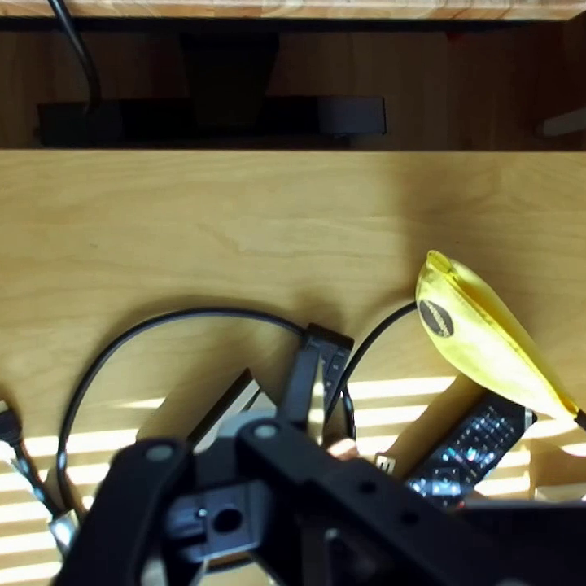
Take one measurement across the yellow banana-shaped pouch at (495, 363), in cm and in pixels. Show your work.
Real size ~ 7.0 cm
Edge pixels: (474, 381), (529, 336)
Size in the image = sqrt((529 - 474)**2 + (381 - 336)**2) = 71 px
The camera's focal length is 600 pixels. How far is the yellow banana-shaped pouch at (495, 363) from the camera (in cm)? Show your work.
Depth = focal length * real size / size in the image = 600 * 7.0 / 71 = 59.2 cm
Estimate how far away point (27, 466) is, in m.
0.51
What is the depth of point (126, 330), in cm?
51.6
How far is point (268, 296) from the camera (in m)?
0.54
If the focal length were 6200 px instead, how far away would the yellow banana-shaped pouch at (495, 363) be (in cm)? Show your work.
Depth = focal length * real size / size in the image = 6200 * 7.0 / 71 = 611.3 cm
